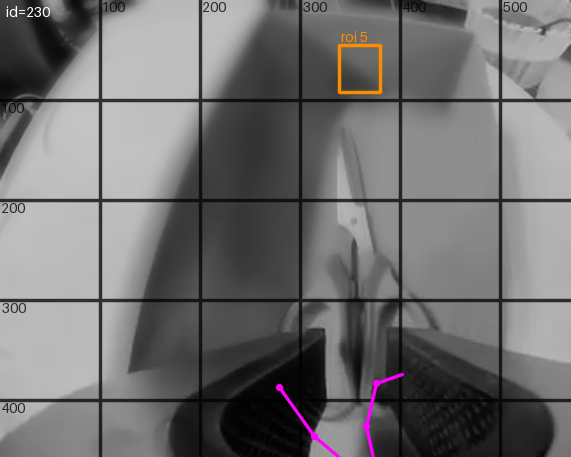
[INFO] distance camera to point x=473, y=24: 55.2 centimeters
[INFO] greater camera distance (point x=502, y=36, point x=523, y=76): point x=523, y=76
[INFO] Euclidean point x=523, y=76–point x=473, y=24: 24.9 centimeters
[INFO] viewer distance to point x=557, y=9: 42.8 centimeters
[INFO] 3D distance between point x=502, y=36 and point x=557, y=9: 33.9 centimeters
